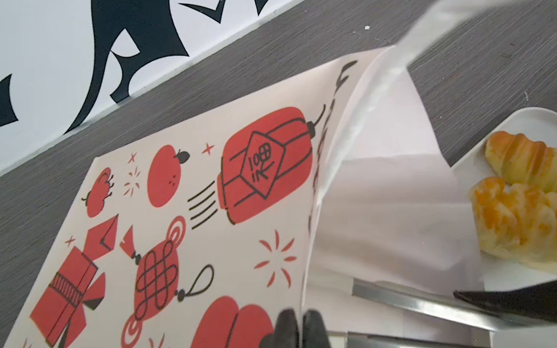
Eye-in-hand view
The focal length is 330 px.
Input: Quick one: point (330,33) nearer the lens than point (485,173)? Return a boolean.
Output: false
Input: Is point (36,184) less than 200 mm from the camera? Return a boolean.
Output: false
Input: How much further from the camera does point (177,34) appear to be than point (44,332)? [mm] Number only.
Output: 218
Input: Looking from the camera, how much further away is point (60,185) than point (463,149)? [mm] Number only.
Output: 58
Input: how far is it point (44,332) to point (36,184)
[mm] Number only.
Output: 235
